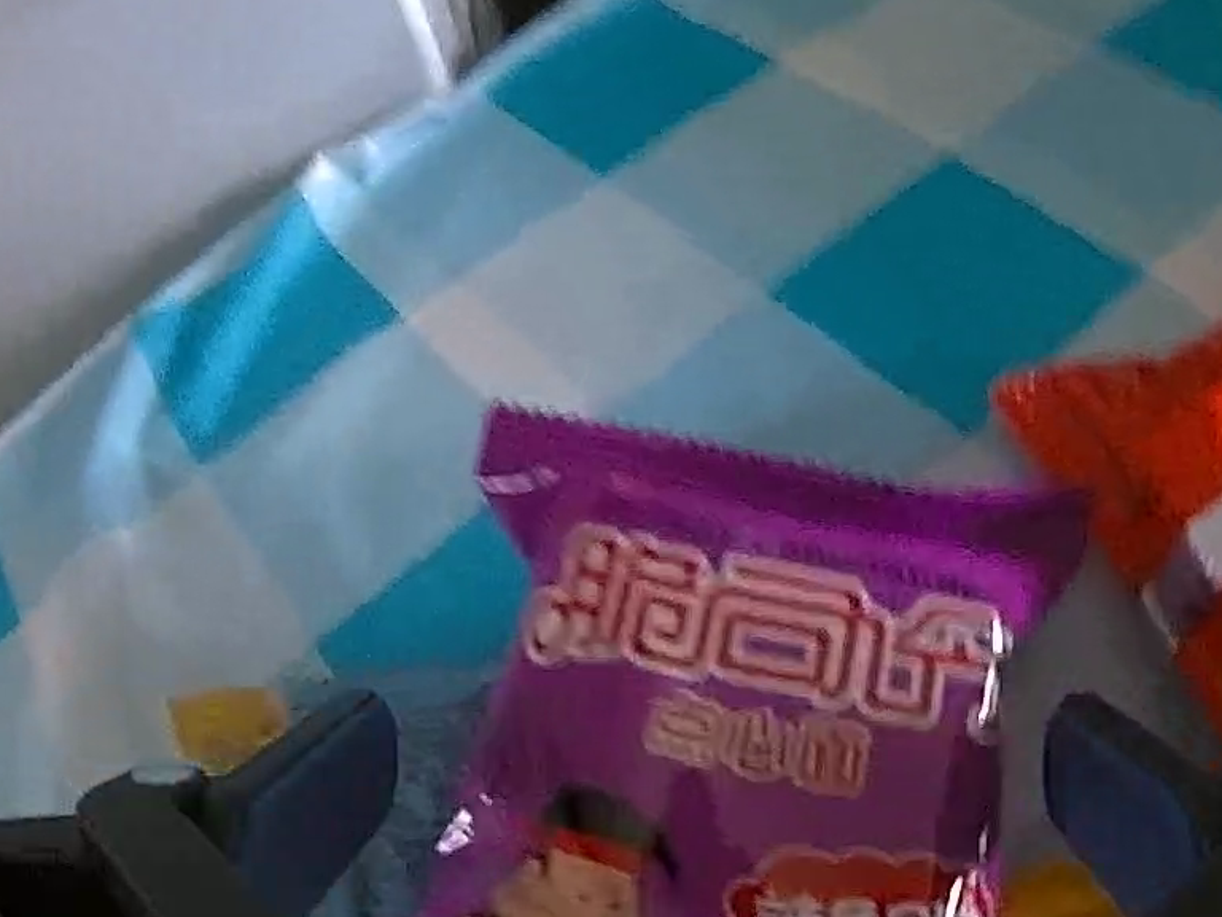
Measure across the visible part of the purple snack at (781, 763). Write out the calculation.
True size ≈ 6.6 cm
Edges: (489, 701), (998, 809)
Size in pixels = √((998 − 489)² + (809 − 701)²) = 520 px
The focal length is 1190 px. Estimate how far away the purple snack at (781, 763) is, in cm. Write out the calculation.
Depth = focal length × true size ÷ size in pixels = 1190 × 6.6 ÷ 520 = 15.1 cm
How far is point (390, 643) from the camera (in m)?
0.206
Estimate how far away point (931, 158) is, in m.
0.258
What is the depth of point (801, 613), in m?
0.153
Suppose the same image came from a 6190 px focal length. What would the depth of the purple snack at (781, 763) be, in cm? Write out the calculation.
Depth = focal length × true size ÷ size in pixels = 6190 × 6.6 ÷ 520 = 78.6 cm
